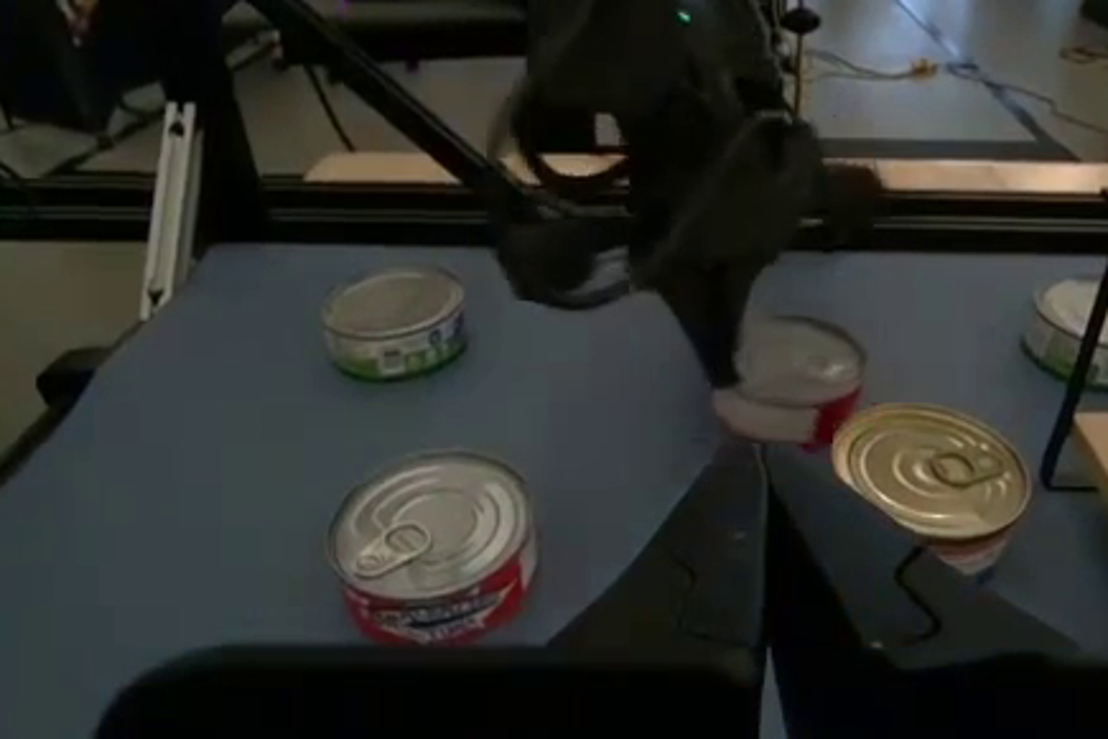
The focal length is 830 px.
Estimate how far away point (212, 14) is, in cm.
54.0
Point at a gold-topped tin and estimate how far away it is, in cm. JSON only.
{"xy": [933, 480], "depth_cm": 36.7}
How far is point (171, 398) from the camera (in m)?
0.478
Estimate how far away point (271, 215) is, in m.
0.653
